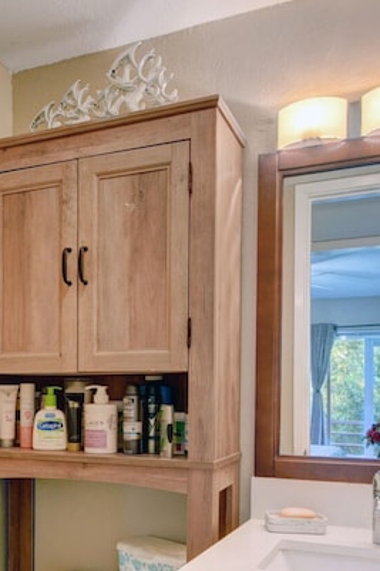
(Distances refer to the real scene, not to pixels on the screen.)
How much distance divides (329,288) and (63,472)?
86 cm

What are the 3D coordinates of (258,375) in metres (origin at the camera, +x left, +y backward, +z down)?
(-0.18, -1.59, 0.25)

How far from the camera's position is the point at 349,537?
132cm

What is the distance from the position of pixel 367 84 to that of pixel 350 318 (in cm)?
58

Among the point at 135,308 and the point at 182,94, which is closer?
the point at 135,308

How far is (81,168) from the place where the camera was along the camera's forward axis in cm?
163

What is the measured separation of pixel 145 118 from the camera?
159cm

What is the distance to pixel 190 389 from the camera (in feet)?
4.61

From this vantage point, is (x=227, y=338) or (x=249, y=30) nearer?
(x=227, y=338)

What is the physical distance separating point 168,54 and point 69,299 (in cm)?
79

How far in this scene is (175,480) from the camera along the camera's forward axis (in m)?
1.38

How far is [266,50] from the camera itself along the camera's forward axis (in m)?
1.77

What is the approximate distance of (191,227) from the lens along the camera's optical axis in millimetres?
1475

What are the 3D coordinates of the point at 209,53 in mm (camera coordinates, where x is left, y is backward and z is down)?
(-48, -1835, -622)

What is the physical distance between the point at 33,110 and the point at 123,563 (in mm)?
1447

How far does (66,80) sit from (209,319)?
1.02 m

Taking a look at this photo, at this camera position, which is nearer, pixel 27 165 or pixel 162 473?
pixel 162 473

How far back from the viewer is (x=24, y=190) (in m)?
1.70

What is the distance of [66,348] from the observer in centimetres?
156

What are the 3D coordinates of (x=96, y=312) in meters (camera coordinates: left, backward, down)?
(0.25, -1.55, 0.08)

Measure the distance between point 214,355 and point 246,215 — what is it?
1.52ft
